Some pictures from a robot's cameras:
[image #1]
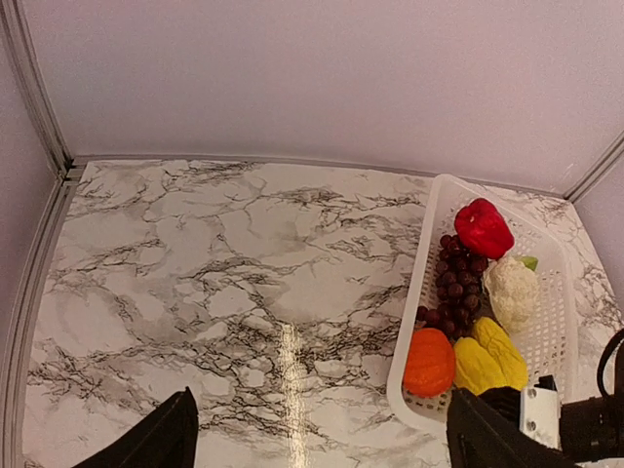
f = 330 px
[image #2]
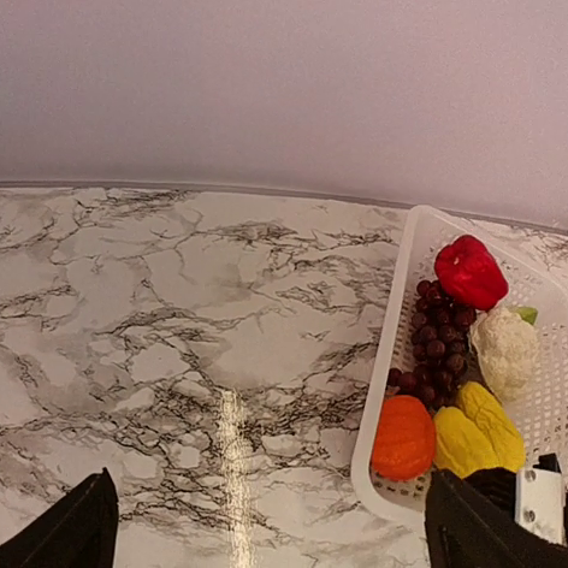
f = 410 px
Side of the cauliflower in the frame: right.
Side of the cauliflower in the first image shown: right.
